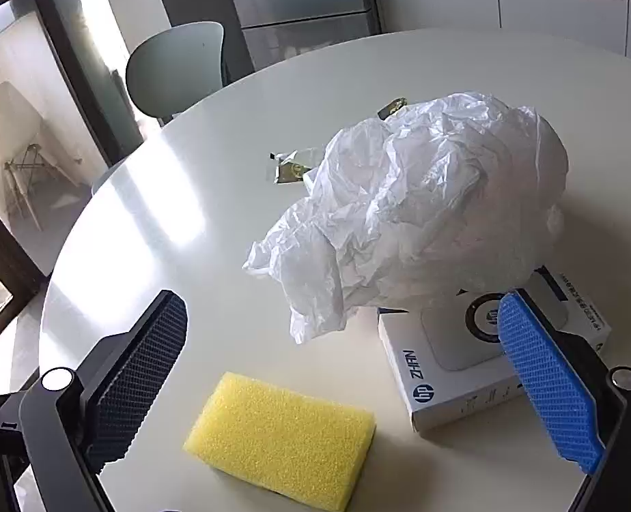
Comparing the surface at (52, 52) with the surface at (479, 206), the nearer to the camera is the surface at (479, 206).
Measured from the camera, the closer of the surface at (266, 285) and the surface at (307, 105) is the surface at (266, 285).
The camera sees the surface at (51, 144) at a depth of 184.0 centimeters.
